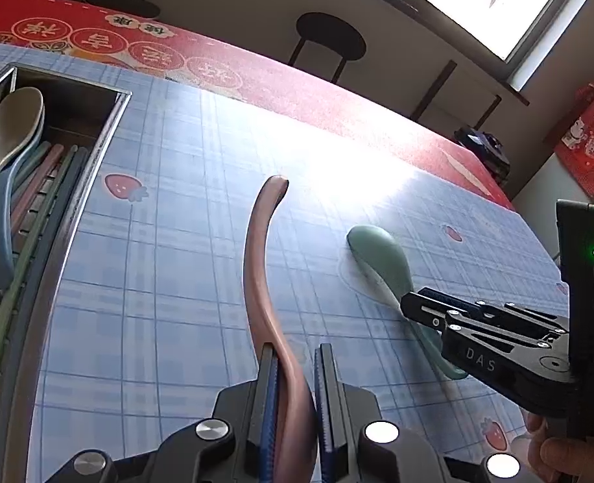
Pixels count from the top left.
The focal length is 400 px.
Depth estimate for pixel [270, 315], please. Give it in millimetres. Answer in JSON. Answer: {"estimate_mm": 129}
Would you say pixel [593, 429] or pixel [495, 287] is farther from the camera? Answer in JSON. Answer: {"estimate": "pixel [495, 287]"}
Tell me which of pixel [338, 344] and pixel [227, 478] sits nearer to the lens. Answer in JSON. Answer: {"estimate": "pixel [227, 478]"}
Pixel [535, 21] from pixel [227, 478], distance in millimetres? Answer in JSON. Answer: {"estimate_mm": 2102}
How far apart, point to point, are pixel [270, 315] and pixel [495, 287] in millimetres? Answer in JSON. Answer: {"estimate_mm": 353}
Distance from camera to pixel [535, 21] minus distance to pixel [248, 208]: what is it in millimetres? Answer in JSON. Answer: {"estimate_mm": 1159}
